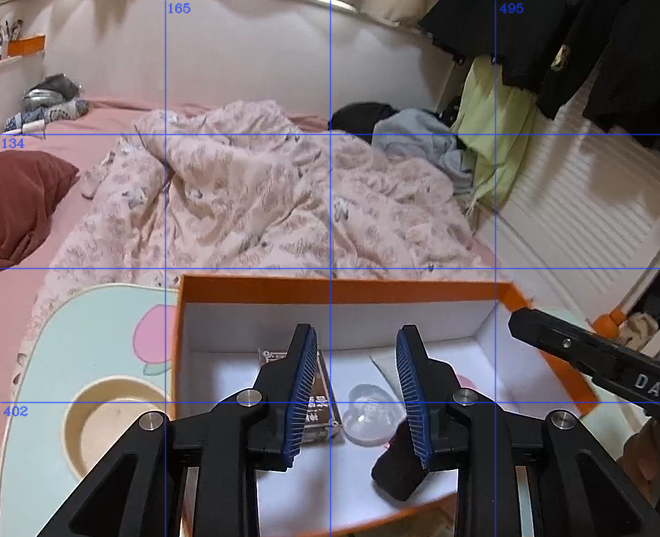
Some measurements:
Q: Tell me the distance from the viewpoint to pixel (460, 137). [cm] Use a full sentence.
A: From the viewpoint of this photo, pixel (460, 137) is 103.6 centimetres away.
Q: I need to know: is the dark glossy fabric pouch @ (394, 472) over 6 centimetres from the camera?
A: Yes
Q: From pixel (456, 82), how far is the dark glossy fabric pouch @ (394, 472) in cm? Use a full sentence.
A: The 3D distance between pixel (456, 82) and the dark glossy fabric pouch @ (394, 472) comes to 152.5 centimetres.
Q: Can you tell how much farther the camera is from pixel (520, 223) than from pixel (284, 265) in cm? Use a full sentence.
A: With pixel (284, 265) set to zero depth, pixel (520, 223) sits at 50.5 centimetres.
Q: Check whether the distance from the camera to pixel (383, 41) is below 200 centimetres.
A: Yes
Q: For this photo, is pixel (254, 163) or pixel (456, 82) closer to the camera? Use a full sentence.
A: Between pixel (254, 163) and pixel (456, 82), the one that comes first in depth is pixel (254, 163).
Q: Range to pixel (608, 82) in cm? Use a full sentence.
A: From the lens, pixel (608, 82) is about 45.2 centimetres away.
